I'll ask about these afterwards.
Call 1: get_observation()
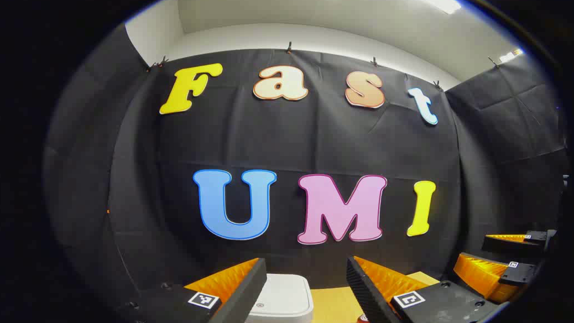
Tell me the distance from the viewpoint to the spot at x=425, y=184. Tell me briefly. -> The spot at x=425, y=184 sits about 0.631 m away.
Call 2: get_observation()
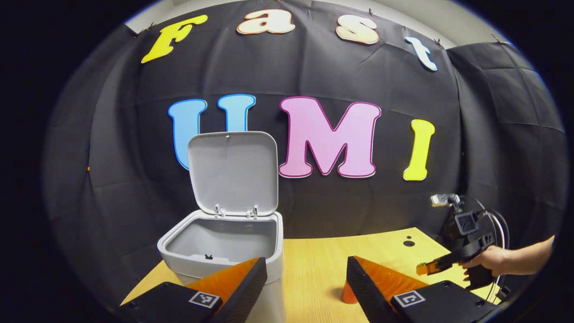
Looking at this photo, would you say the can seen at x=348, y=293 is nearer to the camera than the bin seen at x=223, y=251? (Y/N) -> Y
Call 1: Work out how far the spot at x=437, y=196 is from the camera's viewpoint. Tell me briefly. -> 0.621 m.
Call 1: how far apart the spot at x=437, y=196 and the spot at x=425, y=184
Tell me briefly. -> Somewhere around 0.123 m.
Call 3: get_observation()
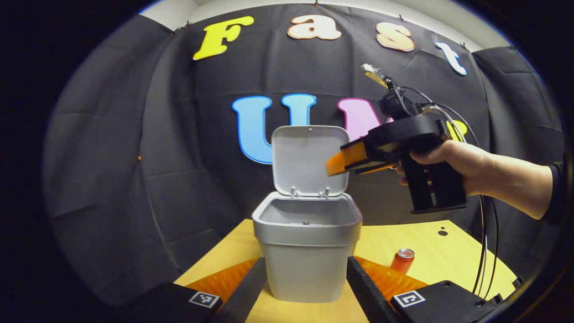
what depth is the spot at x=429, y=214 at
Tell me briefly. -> About 0.660 m.
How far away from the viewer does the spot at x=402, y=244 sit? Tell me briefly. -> Approximately 0.529 m.
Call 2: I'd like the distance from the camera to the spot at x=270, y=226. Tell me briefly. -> About 0.384 m from the camera.
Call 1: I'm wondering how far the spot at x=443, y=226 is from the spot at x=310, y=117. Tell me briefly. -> They're about 0.934 m apart.
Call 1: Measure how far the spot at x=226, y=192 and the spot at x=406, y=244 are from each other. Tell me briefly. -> I'd say 0.852 m.
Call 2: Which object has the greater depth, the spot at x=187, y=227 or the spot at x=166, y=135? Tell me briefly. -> The spot at x=166, y=135 is more distant.
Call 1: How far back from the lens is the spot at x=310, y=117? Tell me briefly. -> Somewhere near 0.688 m.
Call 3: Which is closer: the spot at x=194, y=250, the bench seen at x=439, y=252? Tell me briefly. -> The bench seen at x=439, y=252 is closer.
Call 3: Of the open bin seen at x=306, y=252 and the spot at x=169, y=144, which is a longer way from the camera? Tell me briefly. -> The spot at x=169, y=144, it's more distant.
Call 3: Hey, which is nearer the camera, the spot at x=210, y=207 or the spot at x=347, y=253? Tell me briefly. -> The spot at x=347, y=253 is nearer.
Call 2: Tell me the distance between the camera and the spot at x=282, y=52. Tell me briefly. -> It's roughly 0.536 m from the lens.
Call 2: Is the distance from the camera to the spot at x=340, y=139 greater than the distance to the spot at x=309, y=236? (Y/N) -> N
